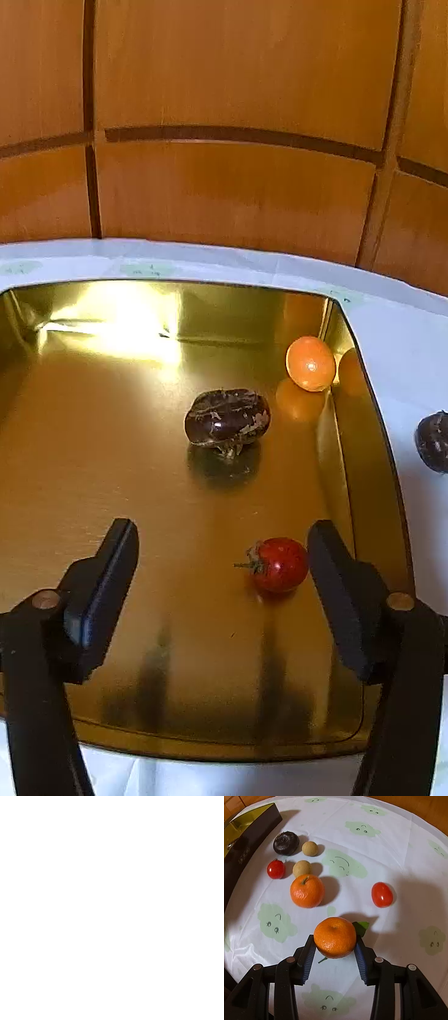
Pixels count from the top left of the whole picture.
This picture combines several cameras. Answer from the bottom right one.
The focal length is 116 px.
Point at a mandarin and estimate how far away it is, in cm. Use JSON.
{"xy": [335, 937], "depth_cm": 9.6}
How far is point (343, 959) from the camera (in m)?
0.125
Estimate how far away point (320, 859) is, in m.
0.161
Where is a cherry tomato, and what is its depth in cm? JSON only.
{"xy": [276, 869], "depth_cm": 13.9}
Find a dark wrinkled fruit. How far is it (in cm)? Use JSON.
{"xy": [286, 843], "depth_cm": 14.9}
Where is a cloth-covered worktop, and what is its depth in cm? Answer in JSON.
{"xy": [402, 854], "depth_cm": 15.8}
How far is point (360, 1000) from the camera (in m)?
0.108
